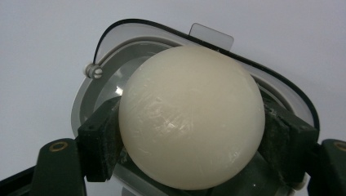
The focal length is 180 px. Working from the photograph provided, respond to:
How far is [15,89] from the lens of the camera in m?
0.174

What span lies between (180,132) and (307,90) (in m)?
0.124

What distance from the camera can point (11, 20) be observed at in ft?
0.656

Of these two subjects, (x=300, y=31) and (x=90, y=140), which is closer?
(x=90, y=140)

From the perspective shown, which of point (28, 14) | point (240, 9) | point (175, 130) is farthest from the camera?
point (28, 14)

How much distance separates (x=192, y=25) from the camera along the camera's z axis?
0.519ft

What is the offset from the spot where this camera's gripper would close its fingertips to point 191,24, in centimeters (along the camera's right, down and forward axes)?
(0.8, -7.4, 4.9)

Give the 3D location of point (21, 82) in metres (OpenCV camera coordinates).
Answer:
(-0.151, -0.016, 0.176)

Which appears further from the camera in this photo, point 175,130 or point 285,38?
point 285,38

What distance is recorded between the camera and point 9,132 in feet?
0.536

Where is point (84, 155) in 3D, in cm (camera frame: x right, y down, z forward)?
(-3.4, 2.2, 6.7)

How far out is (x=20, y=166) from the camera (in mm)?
153

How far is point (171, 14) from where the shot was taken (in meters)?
0.167

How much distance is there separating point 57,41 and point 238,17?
179 millimetres

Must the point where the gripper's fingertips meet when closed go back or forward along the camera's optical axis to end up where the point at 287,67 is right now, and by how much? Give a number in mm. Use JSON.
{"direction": "forward", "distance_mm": 27}

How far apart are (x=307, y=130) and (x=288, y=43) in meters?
0.106

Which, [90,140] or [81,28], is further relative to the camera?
[81,28]

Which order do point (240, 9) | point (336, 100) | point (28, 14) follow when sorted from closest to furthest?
point (336, 100)
point (240, 9)
point (28, 14)

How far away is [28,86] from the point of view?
17.3cm

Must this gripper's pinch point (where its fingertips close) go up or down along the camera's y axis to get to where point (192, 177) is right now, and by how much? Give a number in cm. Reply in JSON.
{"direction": "down", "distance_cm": 2.1}

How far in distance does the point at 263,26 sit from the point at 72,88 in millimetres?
179

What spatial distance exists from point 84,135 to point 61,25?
173 mm

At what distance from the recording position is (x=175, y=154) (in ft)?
0.199

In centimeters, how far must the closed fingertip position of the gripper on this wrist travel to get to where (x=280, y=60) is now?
9.1

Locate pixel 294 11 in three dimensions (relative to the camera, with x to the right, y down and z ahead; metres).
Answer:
(0.103, -0.073, 0.149)

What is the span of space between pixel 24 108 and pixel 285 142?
21.0 centimetres

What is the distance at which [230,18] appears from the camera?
0.514 feet
